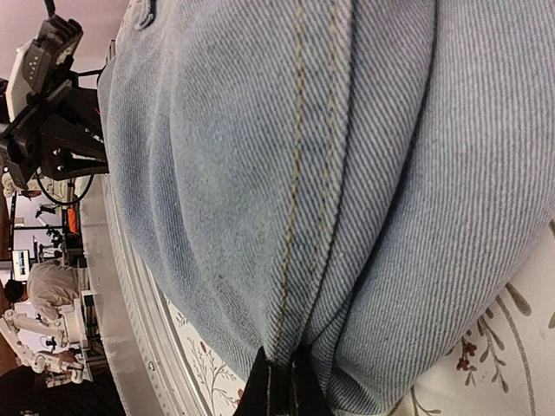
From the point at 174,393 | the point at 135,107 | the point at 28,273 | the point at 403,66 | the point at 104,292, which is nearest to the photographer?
the point at 403,66

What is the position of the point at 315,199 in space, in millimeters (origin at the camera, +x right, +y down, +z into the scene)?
(8, -2, 68)

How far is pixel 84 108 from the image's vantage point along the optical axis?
0.648 ft

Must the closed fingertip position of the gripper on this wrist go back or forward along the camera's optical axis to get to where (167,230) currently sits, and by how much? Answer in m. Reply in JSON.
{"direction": "forward", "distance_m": 0.028}

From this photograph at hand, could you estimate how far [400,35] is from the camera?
5.7cm

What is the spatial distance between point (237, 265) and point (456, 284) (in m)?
0.06

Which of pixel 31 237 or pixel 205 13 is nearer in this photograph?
pixel 205 13

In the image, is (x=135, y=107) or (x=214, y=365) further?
(x=214, y=365)

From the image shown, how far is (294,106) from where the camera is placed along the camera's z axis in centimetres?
6.4

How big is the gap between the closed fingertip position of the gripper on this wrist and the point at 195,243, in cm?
5.1

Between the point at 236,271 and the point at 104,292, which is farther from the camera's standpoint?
the point at 104,292

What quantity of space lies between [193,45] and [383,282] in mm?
83

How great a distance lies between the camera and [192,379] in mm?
193

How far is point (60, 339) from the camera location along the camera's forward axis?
73.5cm

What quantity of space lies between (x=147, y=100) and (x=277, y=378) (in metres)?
0.12

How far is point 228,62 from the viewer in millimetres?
71

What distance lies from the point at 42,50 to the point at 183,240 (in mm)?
153

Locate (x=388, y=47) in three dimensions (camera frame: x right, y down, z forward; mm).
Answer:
(25, -36, 58)

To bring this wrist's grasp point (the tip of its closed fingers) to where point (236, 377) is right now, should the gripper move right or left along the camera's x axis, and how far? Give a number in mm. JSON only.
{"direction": "left", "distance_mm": 26}

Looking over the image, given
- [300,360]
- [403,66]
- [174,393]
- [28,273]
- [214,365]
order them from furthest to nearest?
[28,273]
[174,393]
[214,365]
[300,360]
[403,66]

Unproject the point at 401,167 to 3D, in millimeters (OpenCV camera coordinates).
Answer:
(29, -9, 66)

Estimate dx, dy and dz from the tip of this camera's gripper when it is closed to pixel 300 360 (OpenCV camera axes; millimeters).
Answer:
(5, -7, -14)

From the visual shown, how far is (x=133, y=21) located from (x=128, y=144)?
0.237 ft

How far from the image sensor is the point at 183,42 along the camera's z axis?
0.08m

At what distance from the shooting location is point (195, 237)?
101 millimetres

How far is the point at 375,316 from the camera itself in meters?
0.07

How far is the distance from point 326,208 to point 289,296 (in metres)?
0.03
